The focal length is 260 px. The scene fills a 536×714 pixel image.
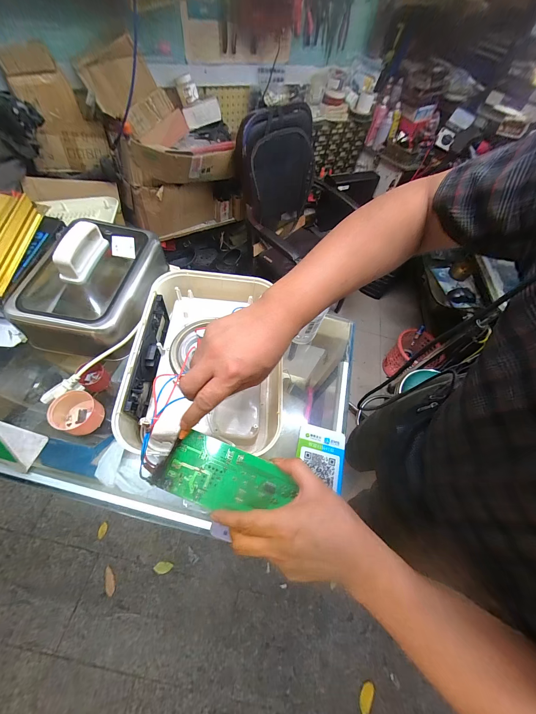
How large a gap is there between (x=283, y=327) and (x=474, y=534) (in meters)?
0.33

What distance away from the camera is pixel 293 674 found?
1.03 m

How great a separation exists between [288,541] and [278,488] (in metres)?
0.07

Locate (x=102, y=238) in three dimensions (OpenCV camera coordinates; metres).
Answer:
(-0.329, -0.236, 0.517)

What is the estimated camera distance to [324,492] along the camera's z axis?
29.4 cm

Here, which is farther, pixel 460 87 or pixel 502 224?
pixel 460 87

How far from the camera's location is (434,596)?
24.6 cm

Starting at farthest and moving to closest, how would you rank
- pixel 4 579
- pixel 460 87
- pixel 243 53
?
pixel 460 87, pixel 243 53, pixel 4 579

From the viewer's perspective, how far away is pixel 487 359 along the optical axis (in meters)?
0.28

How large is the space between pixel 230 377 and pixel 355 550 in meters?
0.21

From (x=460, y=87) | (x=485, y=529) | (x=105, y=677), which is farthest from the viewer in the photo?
(x=460, y=87)

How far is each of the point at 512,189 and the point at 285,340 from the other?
252 millimetres

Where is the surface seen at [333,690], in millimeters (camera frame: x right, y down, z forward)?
(259, 1324, 1032)

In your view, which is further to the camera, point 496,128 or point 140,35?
point 496,128

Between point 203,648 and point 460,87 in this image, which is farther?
point 460,87

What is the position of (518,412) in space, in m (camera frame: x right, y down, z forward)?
(0.245, 0.055, 0.254)

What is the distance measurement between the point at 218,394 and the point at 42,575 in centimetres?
148.9

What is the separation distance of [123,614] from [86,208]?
154.5 centimetres

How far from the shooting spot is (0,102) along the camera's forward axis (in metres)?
0.67

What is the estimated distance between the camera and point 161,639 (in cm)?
102.5

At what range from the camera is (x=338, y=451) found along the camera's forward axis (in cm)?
48.6

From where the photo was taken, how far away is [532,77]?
1262 mm

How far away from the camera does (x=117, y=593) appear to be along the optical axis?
1072 mm
